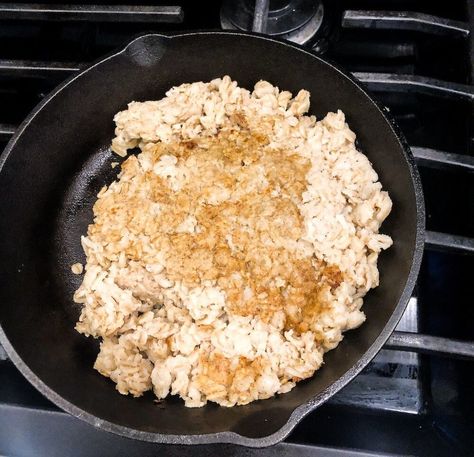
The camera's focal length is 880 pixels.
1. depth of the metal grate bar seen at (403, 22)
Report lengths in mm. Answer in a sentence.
From where the picture was taken, the metal grate bar seen at (403, 22) is about 598 mm away.
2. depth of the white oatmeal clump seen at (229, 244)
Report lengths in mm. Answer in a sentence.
From where the picture was taken, the white oatmeal clump seen at (229, 244) is about 556 mm away.
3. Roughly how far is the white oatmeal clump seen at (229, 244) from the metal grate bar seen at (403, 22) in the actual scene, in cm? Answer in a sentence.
The actual distance between the white oatmeal clump seen at (229, 244) and the metal grate bar seen at (403, 22) is close to 19.5 cm.
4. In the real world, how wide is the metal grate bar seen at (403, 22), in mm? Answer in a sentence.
The metal grate bar seen at (403, 22) measures 13 mm across.
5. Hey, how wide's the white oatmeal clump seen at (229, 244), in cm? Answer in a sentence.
The physical width of the white oatmeal clump seen at (229, 244) comes out to 17.9 cm.
